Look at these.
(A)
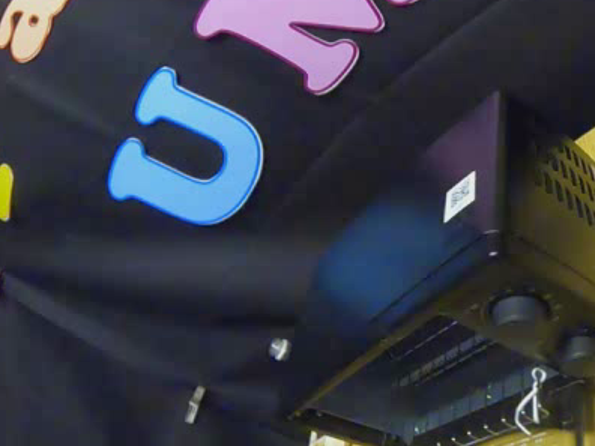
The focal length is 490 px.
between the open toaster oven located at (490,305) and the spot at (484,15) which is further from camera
spot at (484,15)
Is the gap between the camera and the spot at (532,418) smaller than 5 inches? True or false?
False.
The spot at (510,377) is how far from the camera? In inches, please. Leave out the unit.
15.4
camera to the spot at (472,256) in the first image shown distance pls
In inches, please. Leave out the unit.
10.5
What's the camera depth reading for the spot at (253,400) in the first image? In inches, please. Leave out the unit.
45.7
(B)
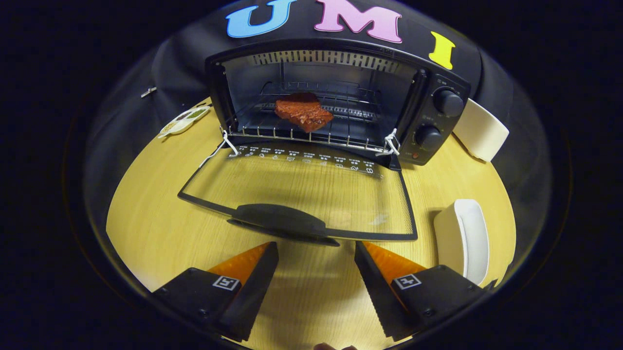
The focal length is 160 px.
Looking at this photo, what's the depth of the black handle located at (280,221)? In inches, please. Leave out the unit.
6.1
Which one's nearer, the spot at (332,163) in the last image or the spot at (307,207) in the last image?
spot at (307,207) in the last image
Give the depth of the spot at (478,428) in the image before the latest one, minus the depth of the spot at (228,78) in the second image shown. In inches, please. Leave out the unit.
9.4
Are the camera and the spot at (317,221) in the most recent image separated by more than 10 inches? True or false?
False.
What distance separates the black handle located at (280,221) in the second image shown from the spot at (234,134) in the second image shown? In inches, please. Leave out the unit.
6.4
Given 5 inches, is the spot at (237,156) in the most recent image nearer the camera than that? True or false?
False.
